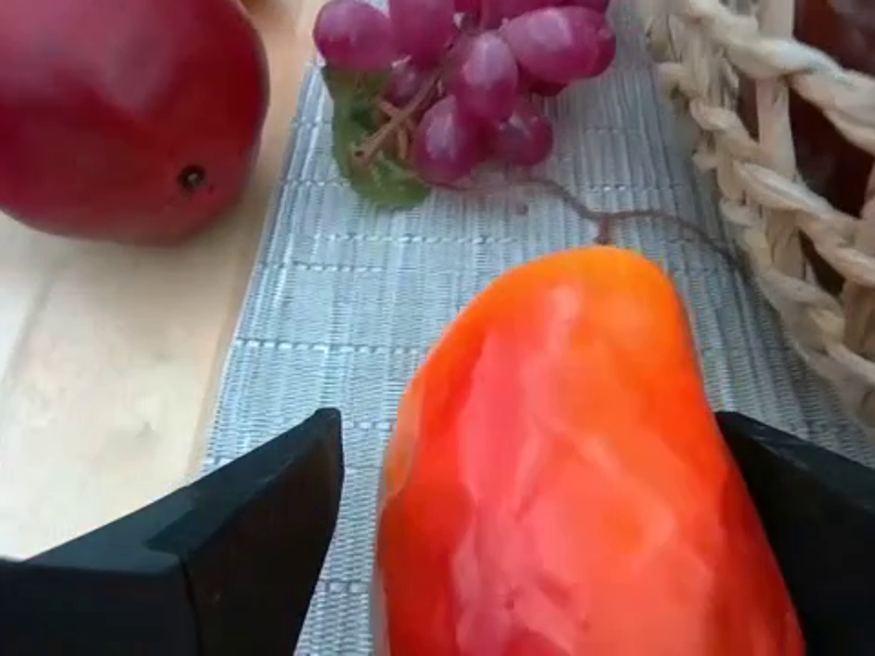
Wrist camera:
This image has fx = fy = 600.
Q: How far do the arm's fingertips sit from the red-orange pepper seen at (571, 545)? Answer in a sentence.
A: The red-orange pepper seen at (571, 545) is located 1.4 inches from the end effector's fingertips.
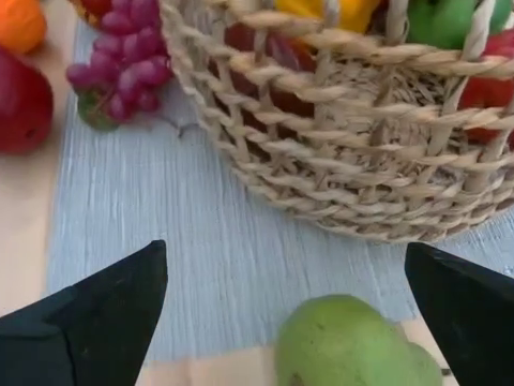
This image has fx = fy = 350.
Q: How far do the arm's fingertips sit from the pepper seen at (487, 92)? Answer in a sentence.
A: The pepper seen at (487, 92) is located 5.5 inches from the end effector's fingertips.
